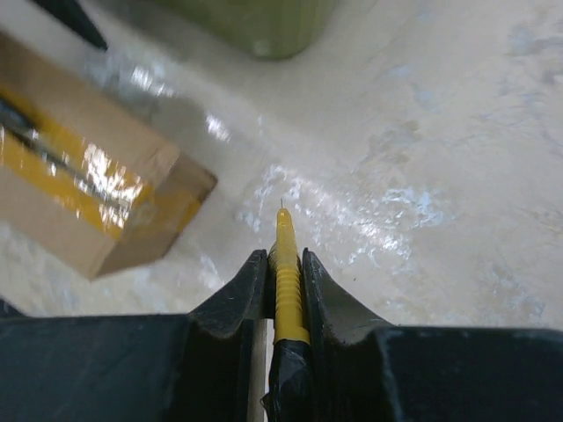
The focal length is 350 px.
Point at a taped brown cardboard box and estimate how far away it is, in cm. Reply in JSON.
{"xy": [108, 206], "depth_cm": 24.1}
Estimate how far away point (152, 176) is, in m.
0.244
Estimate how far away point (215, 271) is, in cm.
37.9
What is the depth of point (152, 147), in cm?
24.3
